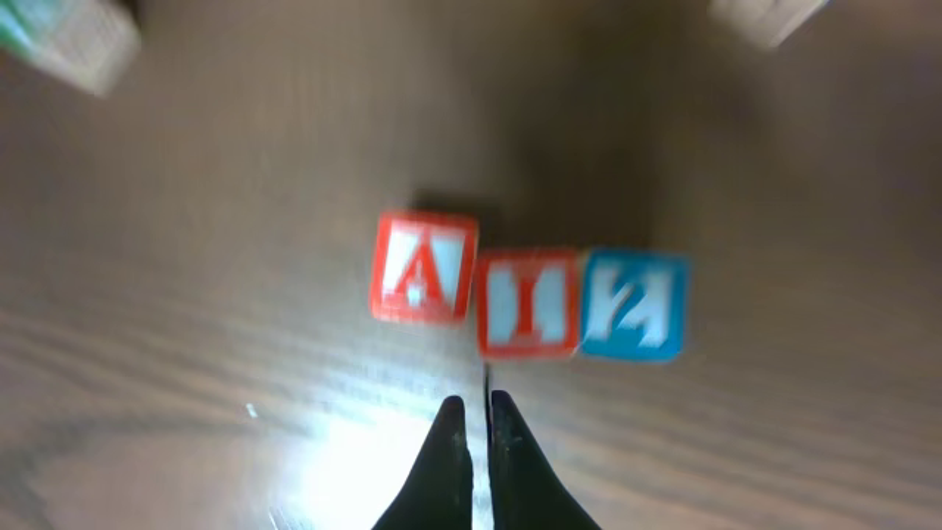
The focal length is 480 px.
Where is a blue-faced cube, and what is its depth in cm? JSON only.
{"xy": [636, 281], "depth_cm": 14.1}
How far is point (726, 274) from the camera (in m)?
0.17
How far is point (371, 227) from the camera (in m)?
0.17
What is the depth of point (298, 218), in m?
0.18
